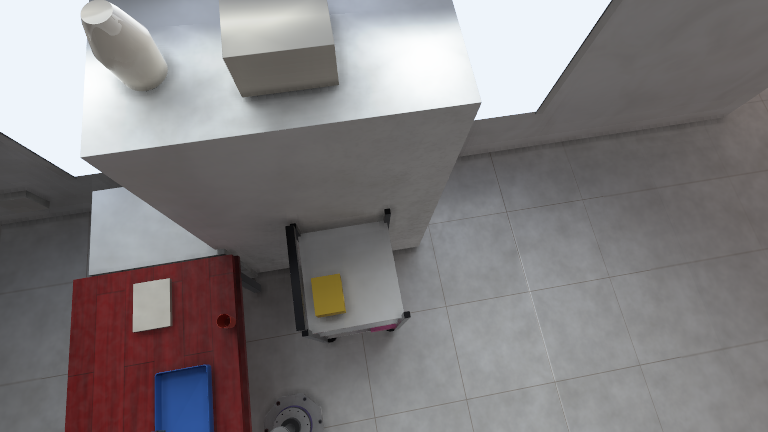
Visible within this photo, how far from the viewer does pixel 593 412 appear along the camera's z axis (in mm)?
2690

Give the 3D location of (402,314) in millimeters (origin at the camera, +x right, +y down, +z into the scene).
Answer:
(88, 469, 1988)

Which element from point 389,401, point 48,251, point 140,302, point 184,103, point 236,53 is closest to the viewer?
point 236,53

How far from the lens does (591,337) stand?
2.840 metres

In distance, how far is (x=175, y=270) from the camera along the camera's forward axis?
2.162 meters

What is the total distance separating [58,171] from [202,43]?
67.12 inches

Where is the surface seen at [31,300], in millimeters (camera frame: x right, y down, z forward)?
(-2369, 568, 2806)

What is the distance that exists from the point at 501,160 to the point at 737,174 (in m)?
1.858

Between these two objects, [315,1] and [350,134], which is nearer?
[315,1]

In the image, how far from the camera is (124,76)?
1201mm

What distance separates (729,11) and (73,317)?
3654 mm

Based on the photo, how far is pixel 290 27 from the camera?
1.148m

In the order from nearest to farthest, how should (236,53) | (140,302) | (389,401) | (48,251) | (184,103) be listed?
(236,53) < (184,103) < (140,302) < (389,401) < (48,251)

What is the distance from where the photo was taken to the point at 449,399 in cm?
268.9

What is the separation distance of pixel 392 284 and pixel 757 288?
9.107 ft

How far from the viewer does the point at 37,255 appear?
2903 millimetres

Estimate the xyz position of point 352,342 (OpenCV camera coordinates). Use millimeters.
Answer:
(-210, 843, 2782)

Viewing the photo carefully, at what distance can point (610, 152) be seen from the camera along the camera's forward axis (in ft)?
10.819

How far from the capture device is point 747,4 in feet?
6.914

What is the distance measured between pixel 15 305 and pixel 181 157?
98.16 inches

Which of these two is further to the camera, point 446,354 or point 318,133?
point 446,354

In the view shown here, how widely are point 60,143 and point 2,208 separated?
3.447 ft

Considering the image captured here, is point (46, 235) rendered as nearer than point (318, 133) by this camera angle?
No
